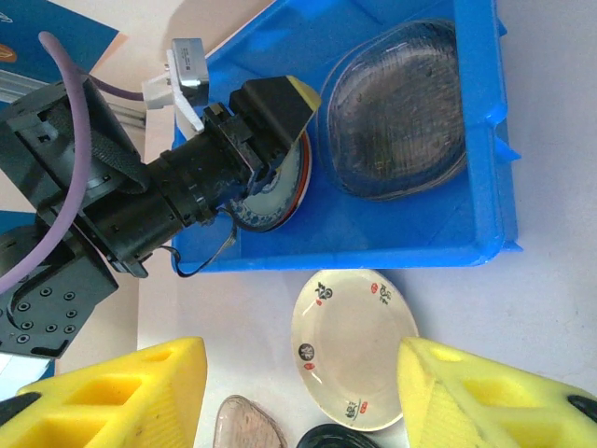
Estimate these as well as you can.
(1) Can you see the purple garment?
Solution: no
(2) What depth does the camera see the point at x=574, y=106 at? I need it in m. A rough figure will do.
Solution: 0.24 meters
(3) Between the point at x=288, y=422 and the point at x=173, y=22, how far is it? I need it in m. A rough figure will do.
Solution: 0.58 meters
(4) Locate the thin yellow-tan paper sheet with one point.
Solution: The camera can't see the thin yellow-tan paper sheet from here.
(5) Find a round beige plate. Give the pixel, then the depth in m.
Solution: x=353, y=322, 0.36 meters
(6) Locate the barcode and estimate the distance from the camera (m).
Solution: I'd need a view that shows the barcode, and this one doesn't.
